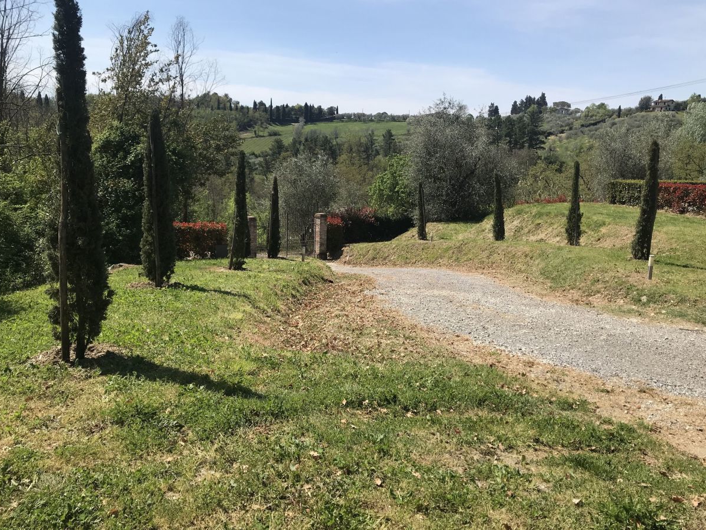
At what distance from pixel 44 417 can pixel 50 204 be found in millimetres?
3203

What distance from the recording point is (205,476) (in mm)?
4242

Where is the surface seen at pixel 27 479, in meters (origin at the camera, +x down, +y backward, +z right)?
(1.87, -3.91, -2.85)

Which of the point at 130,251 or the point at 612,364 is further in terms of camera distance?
the point at 130,251

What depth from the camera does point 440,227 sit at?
106 ft

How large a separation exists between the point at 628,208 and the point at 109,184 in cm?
2605

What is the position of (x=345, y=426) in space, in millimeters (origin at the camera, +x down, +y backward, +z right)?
(1975, -5558, -100)

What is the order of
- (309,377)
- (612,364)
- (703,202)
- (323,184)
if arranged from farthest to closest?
(323,184) > (703,202) > (612,364) > (309,377)

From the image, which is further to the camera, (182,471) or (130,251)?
(130,251)

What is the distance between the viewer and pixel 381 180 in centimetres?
4994

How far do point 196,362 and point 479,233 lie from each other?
24.9 metres

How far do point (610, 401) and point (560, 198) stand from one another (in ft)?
90.4

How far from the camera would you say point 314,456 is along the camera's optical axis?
4720 mm

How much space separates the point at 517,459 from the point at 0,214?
1540 cm

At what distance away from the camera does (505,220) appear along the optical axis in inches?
1165

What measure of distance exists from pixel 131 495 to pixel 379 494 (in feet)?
7.08

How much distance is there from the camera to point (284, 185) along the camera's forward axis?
41.8 meters

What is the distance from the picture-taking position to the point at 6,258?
44.4ft

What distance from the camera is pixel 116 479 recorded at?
13.2 feet

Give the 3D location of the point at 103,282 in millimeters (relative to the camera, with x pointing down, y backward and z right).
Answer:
(265, -6636, -3698)

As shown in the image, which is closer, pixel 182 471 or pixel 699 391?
pixel 182 471

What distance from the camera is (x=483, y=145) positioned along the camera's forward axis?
3298cm

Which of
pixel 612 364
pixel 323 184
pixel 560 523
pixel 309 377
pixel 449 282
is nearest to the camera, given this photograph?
pixel 560 523
